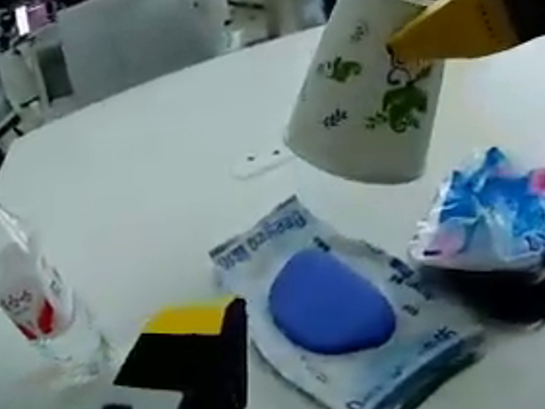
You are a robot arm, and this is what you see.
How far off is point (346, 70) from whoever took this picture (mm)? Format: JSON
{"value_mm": 164}
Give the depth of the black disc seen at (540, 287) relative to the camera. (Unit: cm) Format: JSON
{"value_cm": 24.9}
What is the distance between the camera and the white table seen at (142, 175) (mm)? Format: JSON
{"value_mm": 562}
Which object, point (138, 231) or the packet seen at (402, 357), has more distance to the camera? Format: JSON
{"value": "point (138, 231)"}
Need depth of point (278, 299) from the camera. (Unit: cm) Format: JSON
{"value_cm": 31.8}
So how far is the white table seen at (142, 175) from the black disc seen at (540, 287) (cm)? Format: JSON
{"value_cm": 49.8}
